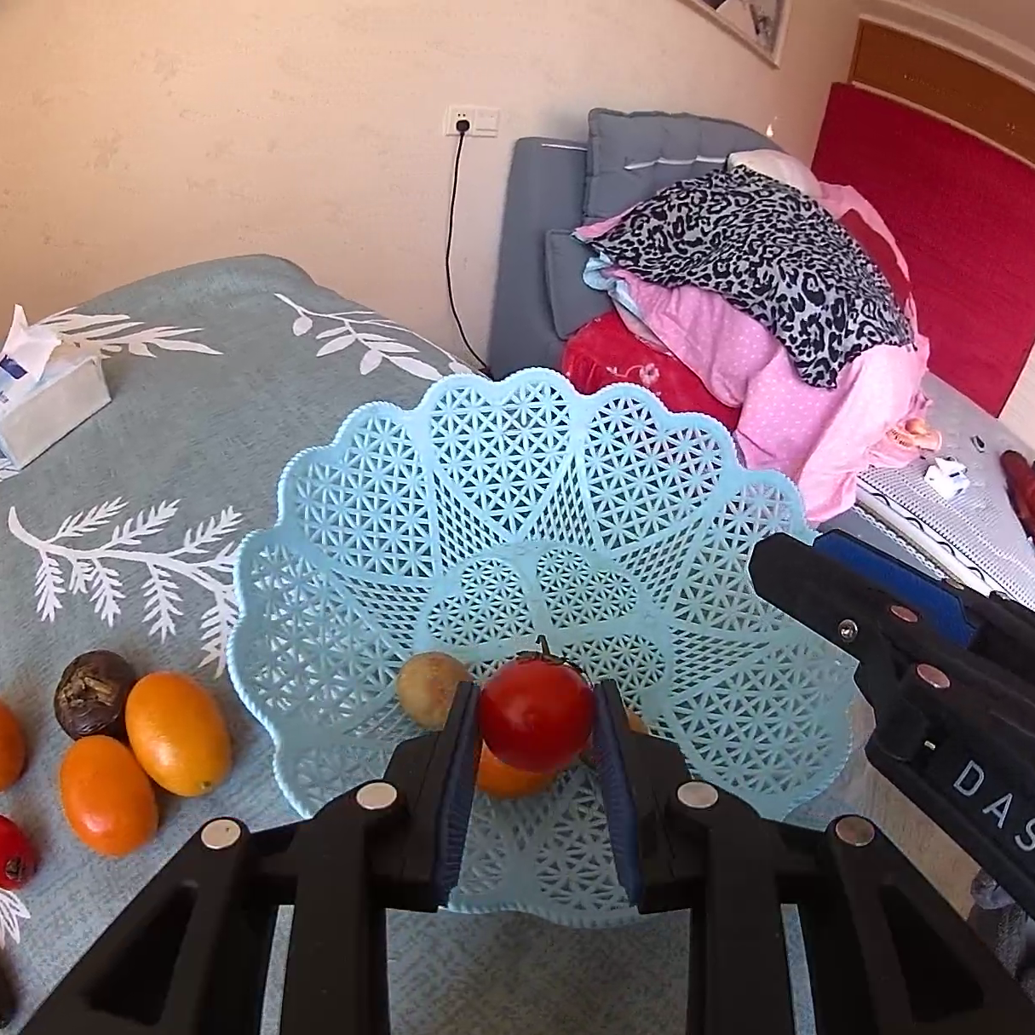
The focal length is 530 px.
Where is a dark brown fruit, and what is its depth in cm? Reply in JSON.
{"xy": [94, 686], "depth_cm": 13.6}
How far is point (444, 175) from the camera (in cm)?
109.1
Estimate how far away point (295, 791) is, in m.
0.110
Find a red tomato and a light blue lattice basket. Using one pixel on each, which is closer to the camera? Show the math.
Red tomato: at (539, 701), depth ≈ 11.1 cm
Light blue lattice basket: at (491, 517), depth ≈ 24.0 cm
Compare the depths: 11.1 < 24.0
Closer: red tomato
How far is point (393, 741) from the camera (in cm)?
16.4
